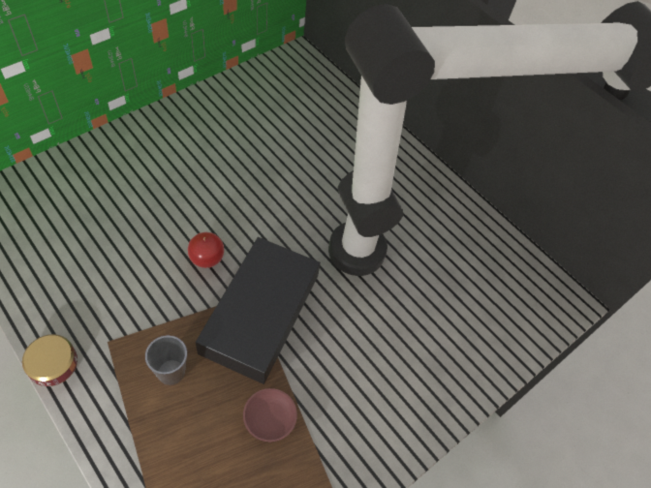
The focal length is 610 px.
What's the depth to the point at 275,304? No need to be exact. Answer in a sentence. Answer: The camera is 110 cm from the point at 275,304.
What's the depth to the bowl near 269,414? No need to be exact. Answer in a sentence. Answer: The camera is 104 cm from the bowl near 269,414.
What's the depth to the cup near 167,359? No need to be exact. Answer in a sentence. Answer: The camera is 107 cm from the cup near 167,359.
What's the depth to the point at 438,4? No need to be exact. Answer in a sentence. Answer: The camera is 119 cm from the point at 438,4.
